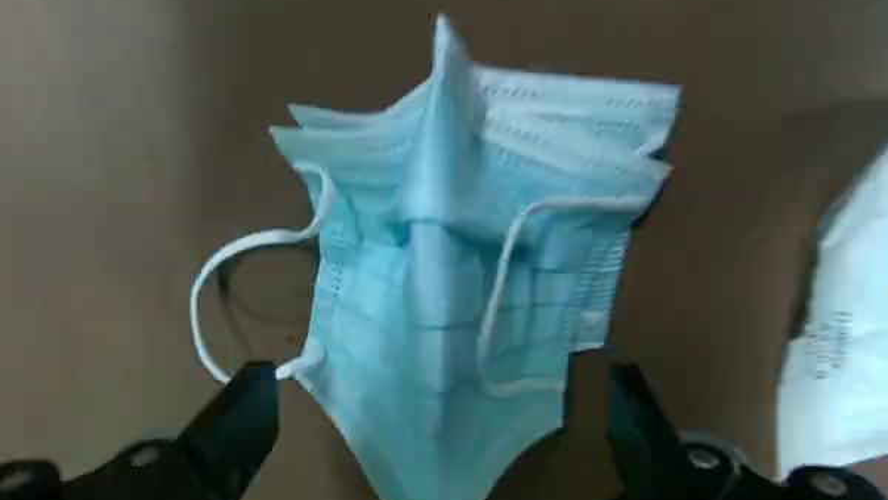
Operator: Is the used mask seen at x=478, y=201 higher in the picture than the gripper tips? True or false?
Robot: true
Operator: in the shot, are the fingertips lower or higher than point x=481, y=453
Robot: higher
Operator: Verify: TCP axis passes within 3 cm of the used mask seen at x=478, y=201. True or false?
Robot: false
